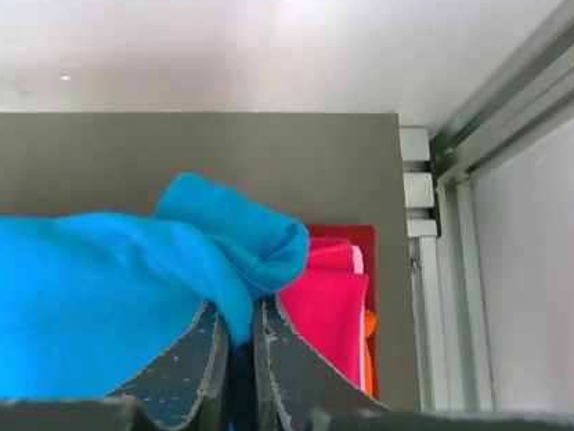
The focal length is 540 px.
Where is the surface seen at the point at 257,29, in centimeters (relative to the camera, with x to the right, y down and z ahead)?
(-1.3, -8.3, 24.4)

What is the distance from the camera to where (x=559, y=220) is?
26.8 centimetres

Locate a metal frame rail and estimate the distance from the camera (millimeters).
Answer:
(439, 307), 323 millimeters

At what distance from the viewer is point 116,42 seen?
0.809 feet

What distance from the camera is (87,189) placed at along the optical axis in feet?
0.95

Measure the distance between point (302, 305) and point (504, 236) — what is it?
15.1 cm

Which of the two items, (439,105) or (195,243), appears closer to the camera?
(195,243)

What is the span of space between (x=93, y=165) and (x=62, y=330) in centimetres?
14.7

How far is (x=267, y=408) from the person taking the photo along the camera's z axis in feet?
0.24

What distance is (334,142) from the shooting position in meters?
0.31

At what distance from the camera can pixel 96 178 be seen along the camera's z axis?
0.957ft

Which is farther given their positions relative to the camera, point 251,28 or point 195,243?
point 251,28

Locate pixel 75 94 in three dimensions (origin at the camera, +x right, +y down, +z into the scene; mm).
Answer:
(-115, -66, 288)

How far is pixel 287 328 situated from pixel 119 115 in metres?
0.23

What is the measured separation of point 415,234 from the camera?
1.051 ft

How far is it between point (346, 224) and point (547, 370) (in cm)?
12.4

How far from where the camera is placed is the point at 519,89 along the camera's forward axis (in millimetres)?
275

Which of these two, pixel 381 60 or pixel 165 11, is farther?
pixel 381 60
